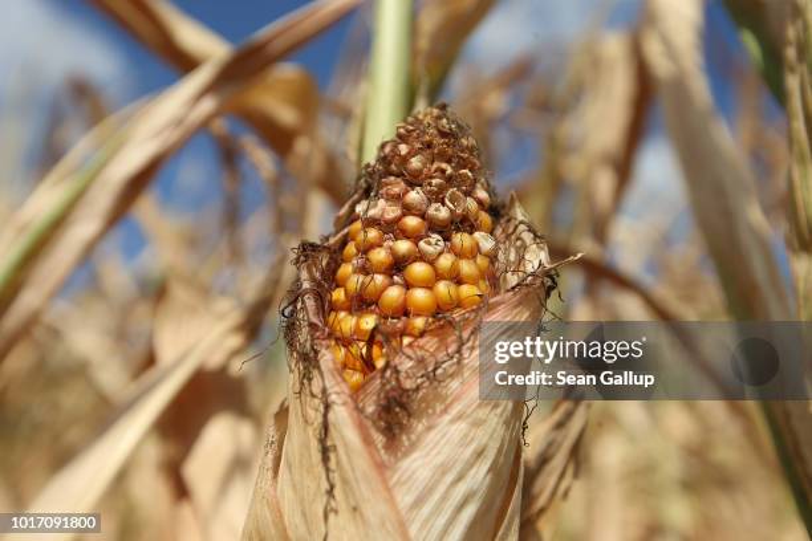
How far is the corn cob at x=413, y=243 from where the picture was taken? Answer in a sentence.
The camera sees the corn cob at x=413, y=243 at a depth of 29.3 cm.
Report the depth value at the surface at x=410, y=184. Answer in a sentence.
The camera is separated from the surface at x=410, y=184 by 30.4 cm.
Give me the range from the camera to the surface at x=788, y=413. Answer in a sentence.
The camera is separated from the surface at x=788, y=413 by 36.0 cm.
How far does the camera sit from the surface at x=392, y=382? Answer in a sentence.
In this image, the depth of the surface at x=392, y=382 is roughly 26.4 cm.
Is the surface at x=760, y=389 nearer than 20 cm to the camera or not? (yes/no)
No.
